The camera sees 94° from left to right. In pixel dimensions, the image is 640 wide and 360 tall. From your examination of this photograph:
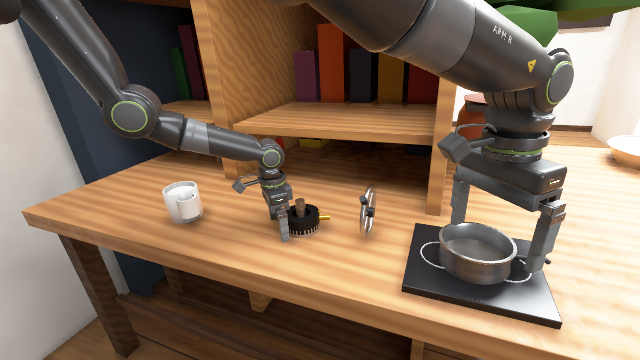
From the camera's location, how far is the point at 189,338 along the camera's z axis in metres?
1.396

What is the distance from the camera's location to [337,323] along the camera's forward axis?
135.7 cm

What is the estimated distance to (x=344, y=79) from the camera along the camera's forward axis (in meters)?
1.295

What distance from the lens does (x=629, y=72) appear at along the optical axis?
3.154 m

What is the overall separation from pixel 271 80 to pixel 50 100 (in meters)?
0.936

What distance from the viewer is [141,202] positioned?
1.022 meters

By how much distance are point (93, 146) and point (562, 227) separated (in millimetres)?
1705

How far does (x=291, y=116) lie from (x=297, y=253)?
22.98 inches

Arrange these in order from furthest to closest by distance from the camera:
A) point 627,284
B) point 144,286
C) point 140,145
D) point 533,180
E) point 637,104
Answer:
point 637,104
point 144,286
point 140,145
point 627,284
point 533,180

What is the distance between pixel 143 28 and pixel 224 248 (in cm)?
128.4

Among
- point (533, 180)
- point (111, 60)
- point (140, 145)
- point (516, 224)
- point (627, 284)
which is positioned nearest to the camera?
point (533, 180)

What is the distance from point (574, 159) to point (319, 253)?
1.120 m

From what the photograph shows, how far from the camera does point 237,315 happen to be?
4.705 ft

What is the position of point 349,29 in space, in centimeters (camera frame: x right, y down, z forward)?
(2.2, -11.3, 22.3)

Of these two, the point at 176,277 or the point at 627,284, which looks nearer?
the point at 627,284

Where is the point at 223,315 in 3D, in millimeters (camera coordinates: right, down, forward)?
(-481, 675, 1482)

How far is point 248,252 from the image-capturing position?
28.99 inches

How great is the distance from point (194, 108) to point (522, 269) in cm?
139.0

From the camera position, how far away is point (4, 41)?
3.647ft

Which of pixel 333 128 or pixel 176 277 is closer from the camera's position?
pixel 333 128

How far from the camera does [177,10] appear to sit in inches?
62.90

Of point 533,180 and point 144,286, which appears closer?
point 533,180

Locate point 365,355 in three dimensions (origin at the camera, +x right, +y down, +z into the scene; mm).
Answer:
(185, 714, 1211)
